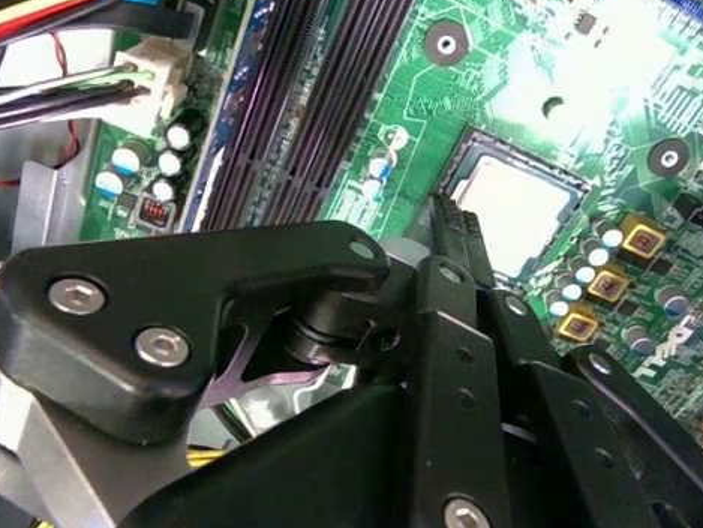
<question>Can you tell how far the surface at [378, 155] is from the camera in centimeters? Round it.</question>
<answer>Close to 18 cm.</answer>
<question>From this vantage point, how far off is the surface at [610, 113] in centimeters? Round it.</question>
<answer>The surface at [610, 113] sits about 17 cm away.</answer>
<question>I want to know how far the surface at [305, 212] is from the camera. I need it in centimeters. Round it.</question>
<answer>Estimated at 18 cm.</answer>
